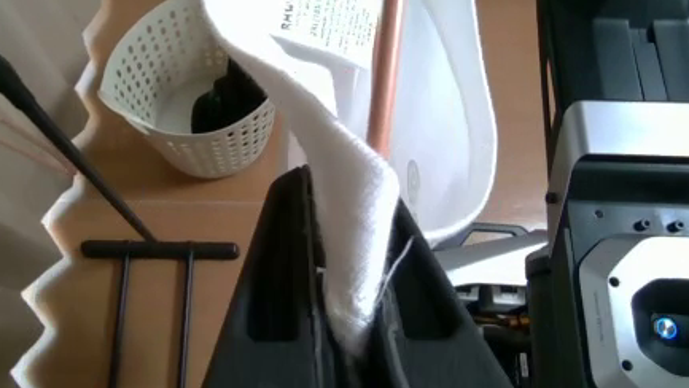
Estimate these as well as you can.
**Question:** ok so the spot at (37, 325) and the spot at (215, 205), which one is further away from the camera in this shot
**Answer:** The spot at (215, 205).

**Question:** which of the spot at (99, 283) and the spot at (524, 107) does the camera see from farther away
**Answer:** The spot at (524, 107).

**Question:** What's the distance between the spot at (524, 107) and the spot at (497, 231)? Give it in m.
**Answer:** Around 0.49 metres.

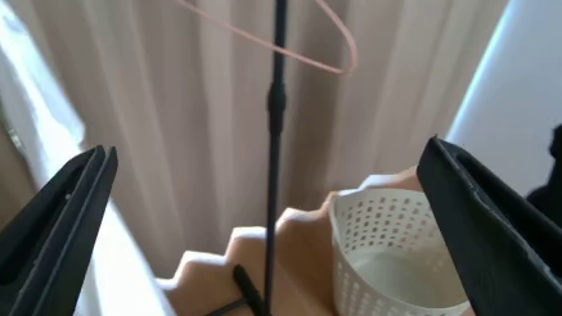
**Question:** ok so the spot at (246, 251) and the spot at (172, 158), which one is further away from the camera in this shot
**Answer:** The spot at (246, 251).

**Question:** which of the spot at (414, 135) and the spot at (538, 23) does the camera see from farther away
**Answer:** The spot at (414, 135).

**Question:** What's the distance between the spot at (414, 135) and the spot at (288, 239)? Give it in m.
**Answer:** Around 0.58 metres.

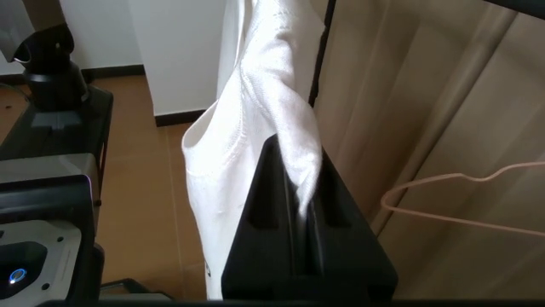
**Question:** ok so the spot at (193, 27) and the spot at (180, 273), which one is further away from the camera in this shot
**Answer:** The spot at (193, 27).

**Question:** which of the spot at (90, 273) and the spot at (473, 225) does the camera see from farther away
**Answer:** The spot at (473, 225).

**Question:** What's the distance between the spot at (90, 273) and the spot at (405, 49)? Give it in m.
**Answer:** Around 0.91 metres.

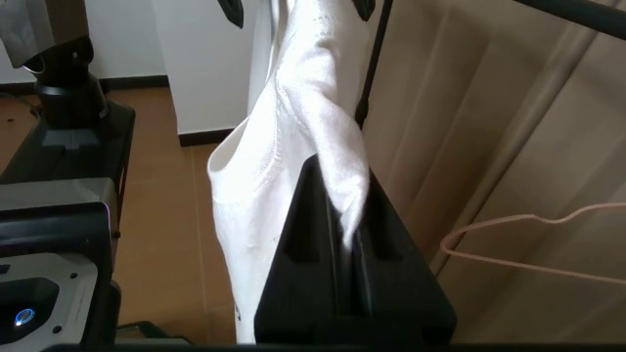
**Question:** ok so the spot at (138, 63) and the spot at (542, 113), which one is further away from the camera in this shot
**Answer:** The spot at (138, 63).

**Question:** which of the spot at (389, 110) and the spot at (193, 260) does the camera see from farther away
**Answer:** The spot at (193, 260).

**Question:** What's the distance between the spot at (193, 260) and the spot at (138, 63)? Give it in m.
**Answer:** Around 1.48 metres.

